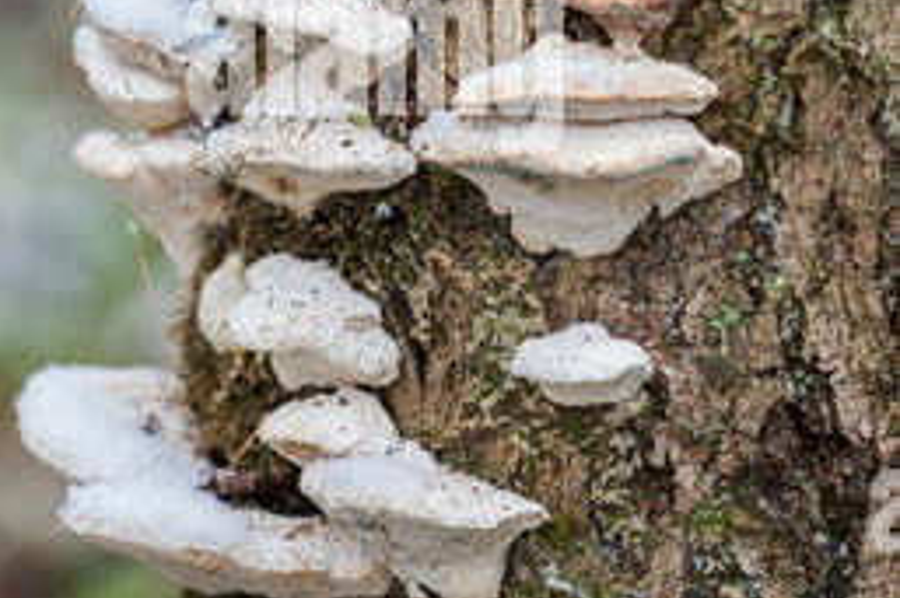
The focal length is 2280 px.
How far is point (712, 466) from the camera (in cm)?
47.6
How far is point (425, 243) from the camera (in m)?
0.484
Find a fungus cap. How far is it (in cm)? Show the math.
Position in the image: (173, 494)
Opposite edges: (22, 396), (383, 592)
Apparent size = sqrt((383 - 22)^2 + (592 - 396)^2) = 411 px
Physical size: about 9.0 cm
Depth = focal length * physical size / apparent size = 2280 * 9.0 / 411 = 49.9 cm
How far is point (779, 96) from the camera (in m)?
0.464
